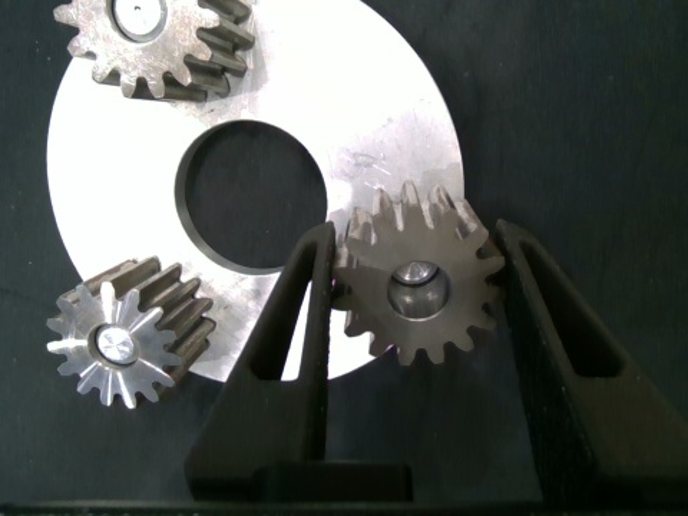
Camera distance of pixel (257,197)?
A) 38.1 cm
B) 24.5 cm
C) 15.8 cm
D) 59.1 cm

C

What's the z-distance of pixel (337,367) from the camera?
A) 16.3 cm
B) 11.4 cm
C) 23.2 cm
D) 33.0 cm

A

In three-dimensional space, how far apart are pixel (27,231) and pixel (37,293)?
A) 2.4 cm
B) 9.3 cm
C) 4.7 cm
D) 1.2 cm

A

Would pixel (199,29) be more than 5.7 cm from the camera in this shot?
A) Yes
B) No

A

